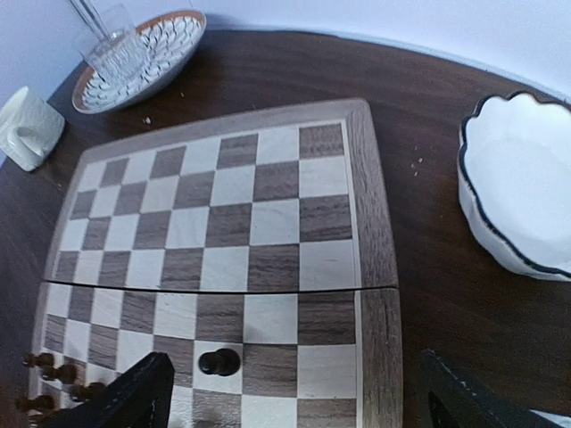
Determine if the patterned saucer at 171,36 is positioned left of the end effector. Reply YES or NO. YES.
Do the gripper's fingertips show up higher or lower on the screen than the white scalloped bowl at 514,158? Lower.
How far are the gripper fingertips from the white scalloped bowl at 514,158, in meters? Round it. 0.22
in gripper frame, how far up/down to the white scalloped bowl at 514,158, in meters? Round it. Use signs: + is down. -0.05
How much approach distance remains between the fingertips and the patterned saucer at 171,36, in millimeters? 372
